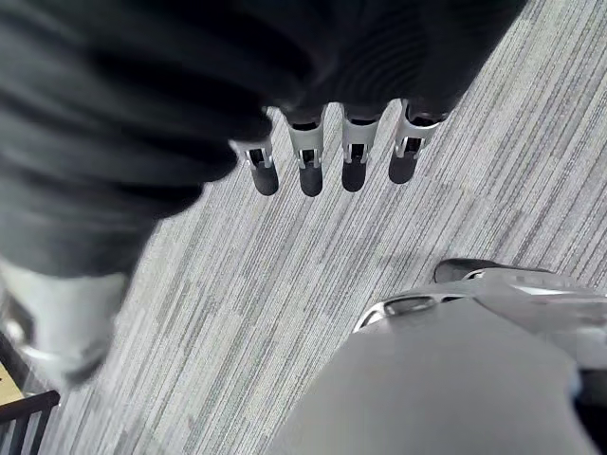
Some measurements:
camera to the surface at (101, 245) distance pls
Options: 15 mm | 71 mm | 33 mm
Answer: 71 mm
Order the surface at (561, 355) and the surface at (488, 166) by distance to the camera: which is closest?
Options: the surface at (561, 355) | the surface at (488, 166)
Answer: the surface at (561, 355)
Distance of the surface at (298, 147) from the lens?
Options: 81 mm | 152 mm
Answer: 152 mm
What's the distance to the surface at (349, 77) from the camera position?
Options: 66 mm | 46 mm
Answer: 66 mm
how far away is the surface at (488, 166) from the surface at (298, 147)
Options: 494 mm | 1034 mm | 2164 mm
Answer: 494 mm
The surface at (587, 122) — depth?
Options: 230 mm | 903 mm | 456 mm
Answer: 456 mm
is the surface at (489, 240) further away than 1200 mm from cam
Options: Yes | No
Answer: No
